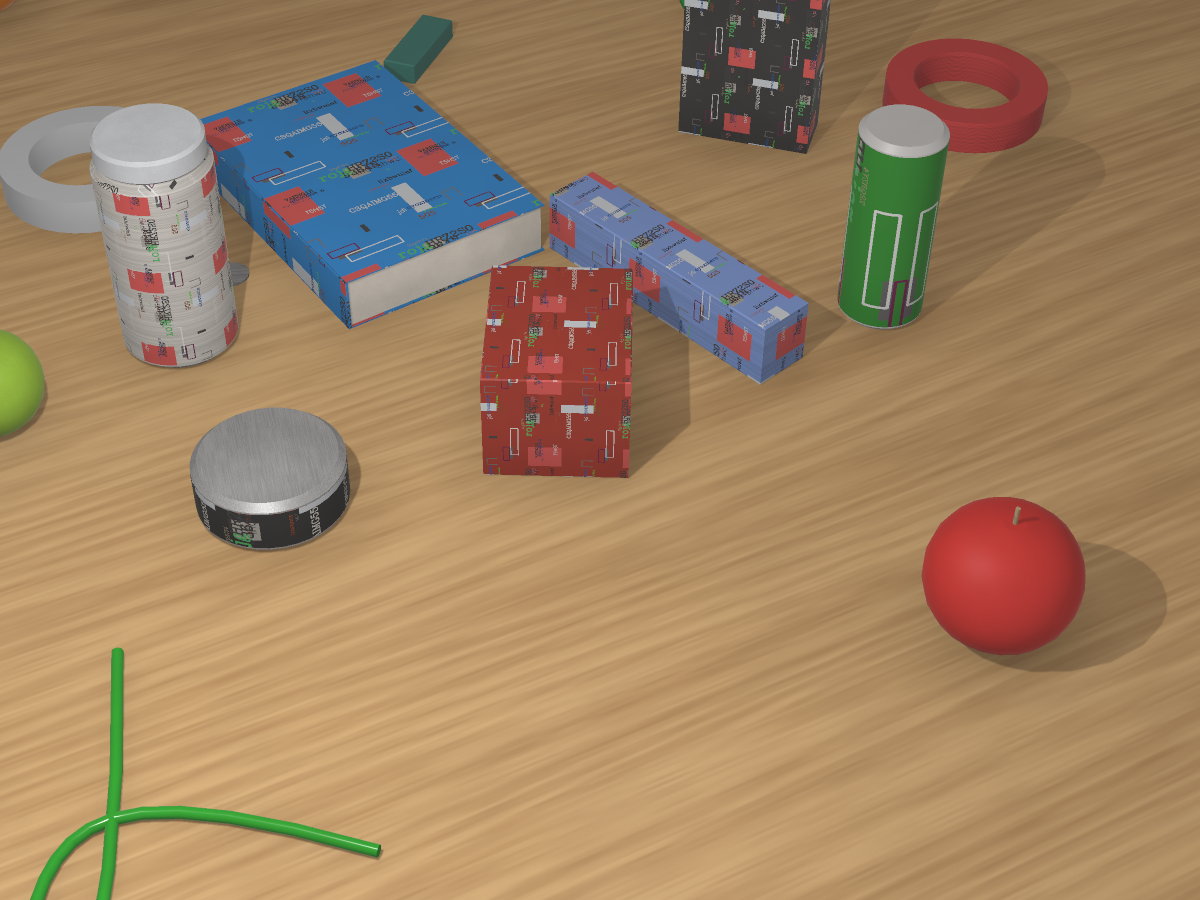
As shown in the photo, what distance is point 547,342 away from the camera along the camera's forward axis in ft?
3.436

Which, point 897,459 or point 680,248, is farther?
point 680,248

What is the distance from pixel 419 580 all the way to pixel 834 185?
45.3 centimetres

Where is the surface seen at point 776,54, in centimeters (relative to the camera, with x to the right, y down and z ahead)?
(11.9, -26.6, 127.1)

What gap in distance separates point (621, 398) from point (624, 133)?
0.359m

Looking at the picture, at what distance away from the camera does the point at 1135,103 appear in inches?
53.97

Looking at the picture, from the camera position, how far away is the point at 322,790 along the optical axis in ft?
2.977

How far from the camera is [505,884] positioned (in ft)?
2.853

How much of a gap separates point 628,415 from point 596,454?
0.034m

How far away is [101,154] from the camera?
1.042 meters

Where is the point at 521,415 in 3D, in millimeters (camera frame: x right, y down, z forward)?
(-43, -19, 1040)

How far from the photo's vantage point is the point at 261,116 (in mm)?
1276

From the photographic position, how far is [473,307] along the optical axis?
1184mm

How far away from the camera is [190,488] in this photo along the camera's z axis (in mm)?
1060

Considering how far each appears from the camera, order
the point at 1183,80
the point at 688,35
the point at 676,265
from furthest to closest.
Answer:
the point at 1183,80, the point at 688,35, the point at 676,265

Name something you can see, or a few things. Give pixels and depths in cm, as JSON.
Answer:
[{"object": "box", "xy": [557, 372], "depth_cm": 102.9}, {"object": "jar", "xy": [163, 234], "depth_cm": 106.5}]

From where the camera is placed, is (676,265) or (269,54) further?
(269,54)
